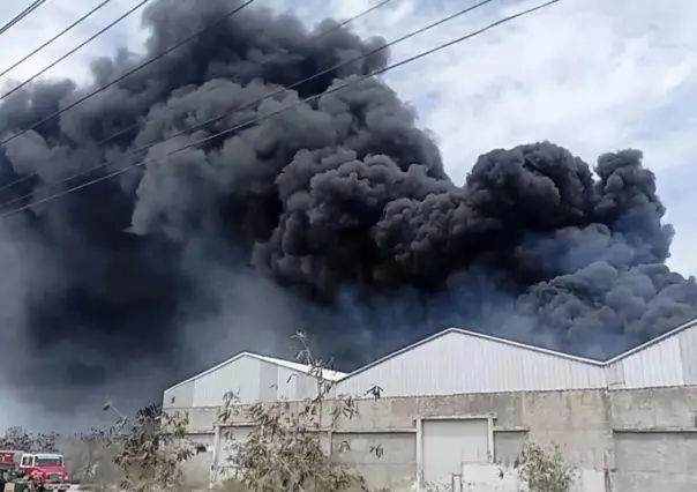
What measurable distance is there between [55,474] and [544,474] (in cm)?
1732

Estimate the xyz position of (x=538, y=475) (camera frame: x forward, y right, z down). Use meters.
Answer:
(14.56, 4.21, 5.08)

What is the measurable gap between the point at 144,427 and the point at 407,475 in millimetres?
8096

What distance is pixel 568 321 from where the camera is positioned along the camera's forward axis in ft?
89.4

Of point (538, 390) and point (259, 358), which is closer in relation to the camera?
point (538, 390)

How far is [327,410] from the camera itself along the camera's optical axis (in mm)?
19203

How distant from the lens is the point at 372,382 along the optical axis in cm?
1973

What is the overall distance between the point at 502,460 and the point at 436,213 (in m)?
17.2

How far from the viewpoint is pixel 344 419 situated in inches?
760

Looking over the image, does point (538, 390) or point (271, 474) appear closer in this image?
point (271, 474)

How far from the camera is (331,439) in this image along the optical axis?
19.1m

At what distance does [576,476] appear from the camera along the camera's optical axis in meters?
15.1

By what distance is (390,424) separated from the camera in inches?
732

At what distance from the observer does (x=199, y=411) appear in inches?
917

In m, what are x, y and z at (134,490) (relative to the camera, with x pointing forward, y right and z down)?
(11.91, -3.88, 4.43)

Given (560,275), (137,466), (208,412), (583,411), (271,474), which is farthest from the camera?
(560,275)

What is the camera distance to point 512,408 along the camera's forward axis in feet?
54.9

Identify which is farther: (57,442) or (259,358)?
(57,442)

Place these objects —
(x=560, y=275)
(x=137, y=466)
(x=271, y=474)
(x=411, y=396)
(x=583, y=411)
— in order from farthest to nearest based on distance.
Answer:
(x=560, y=275) > (x=411, y=396) > (x=583, y=411) > (x=137, y=466) > (x=271, y=474)

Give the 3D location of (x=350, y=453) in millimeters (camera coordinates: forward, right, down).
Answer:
(19062, 50, 6014)

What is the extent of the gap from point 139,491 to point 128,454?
923 mm

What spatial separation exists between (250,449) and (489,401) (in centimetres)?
1104

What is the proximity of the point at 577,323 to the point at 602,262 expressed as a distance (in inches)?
172
